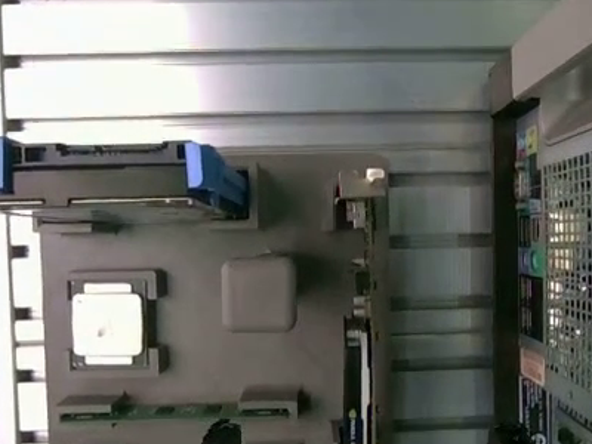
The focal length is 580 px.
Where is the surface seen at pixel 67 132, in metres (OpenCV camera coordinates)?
(-0.145, -0.057, 0.386)

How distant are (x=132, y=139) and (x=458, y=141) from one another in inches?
8.19

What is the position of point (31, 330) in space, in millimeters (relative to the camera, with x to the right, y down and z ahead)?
(-168, 70, 380)

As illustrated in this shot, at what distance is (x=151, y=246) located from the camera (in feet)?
1.214

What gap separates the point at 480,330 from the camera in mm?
367

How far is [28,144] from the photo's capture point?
22.5 cm

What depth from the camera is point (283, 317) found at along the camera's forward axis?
8.96 inches

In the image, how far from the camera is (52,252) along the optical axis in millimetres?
373

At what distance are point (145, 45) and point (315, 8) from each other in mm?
111

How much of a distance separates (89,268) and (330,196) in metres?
0.160

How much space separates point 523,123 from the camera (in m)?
0.342

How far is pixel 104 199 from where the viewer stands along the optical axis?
22.2 cm

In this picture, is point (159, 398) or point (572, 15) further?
point (159, 398)

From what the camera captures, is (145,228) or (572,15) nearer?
(572,15)

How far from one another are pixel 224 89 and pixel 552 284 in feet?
0.758

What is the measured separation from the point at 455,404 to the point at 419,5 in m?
0.258

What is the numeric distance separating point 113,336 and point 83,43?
18.6 cm

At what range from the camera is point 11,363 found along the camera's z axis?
1.245 feet

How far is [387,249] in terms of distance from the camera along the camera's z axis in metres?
0.369

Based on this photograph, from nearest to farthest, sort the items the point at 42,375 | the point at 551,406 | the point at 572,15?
the point at 572,15 < the point at 551,406 < the point at 42,375

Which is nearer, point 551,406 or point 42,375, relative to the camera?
point 551,406

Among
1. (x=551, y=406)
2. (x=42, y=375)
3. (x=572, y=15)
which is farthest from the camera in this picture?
(x=42, y=375)

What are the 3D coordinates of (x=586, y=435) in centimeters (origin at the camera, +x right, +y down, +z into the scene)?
(14.1, 10.3, 26.5)
